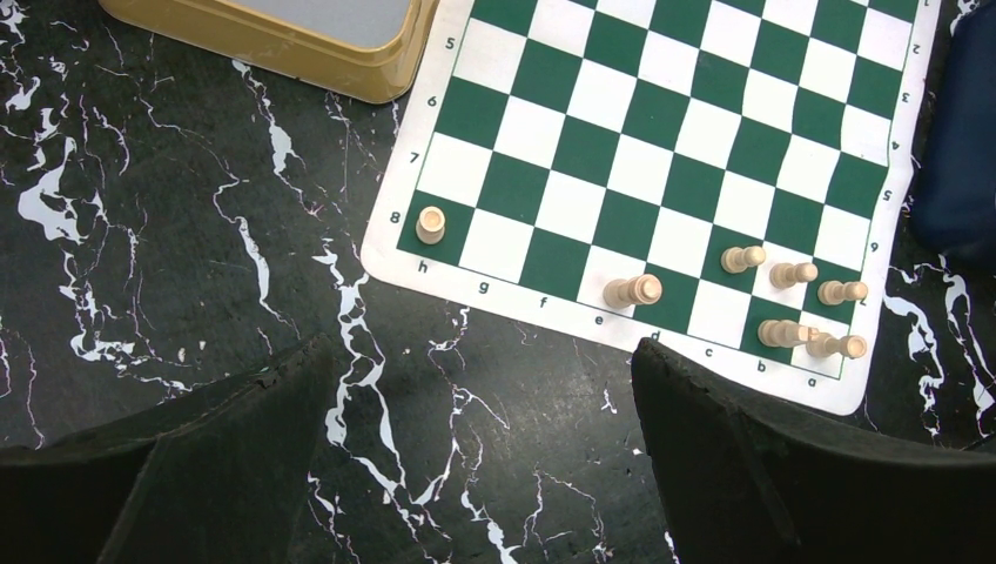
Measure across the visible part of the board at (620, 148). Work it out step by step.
True span ≈ 33.5 cm
Opposite edges: (407, 102), (898, 210)
Apparent span = sqrt((898 - 407)^2 + (210 - 102)^2) = 503 px
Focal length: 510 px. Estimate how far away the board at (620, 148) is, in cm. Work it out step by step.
Depth = focal length * true span / apparent span = 510 * 33.5 / 503 = 34.0 cm
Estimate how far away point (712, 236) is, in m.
0.32
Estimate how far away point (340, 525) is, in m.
0.28
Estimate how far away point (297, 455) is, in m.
0.12
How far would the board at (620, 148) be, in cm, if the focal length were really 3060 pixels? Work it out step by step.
Depth = focal length * true span / apparent span = 3060 * 33.5 / 503 = 203.8 cm
